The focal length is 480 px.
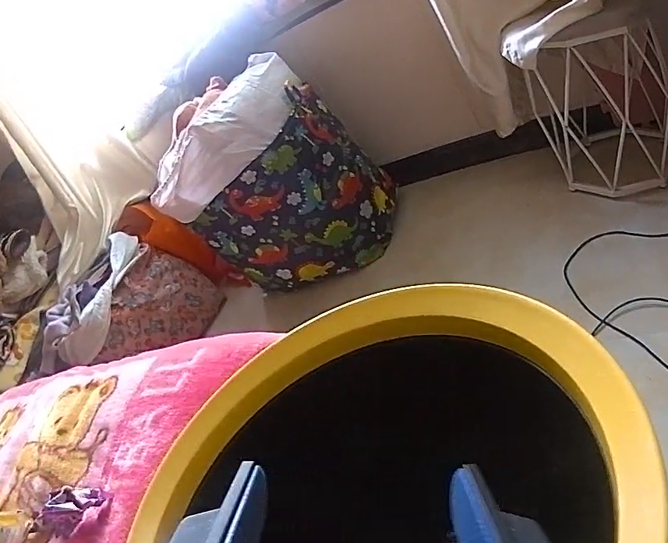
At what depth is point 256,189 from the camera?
3.855 feet

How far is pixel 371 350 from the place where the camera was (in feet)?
0.901

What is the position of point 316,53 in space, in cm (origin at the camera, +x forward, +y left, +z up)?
(134.1, 6.0, 66.4)

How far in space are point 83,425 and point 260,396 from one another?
0.898 feet

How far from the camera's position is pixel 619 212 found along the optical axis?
0.955 metres

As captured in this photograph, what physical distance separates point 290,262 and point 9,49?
1.512 meters

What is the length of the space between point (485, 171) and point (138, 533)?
136.6 cm

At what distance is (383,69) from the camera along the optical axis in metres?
1.319

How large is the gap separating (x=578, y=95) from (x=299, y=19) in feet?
2.642

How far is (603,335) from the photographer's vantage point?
75.4cm

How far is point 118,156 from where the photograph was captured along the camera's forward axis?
5.561 ft

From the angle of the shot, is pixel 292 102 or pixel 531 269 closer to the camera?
pixel 531 269

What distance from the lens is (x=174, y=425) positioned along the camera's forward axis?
13.58 inches

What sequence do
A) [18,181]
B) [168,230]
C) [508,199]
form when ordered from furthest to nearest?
[18,181] → [168,230] → [508,199]

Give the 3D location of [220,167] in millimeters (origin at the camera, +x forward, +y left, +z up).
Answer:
(1142, 276, 263)

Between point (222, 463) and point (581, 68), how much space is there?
1.088 metres

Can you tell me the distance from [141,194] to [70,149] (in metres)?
0.365

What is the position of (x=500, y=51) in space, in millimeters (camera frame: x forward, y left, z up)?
(1015, -383, 545)

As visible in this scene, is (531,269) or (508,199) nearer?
(531,269)

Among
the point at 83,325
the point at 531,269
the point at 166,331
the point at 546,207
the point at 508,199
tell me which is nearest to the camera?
the point at 531,269

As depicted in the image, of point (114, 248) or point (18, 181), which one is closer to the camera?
point (114, 248)

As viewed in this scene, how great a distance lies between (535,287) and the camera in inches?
37.11

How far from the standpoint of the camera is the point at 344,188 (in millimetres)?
1266
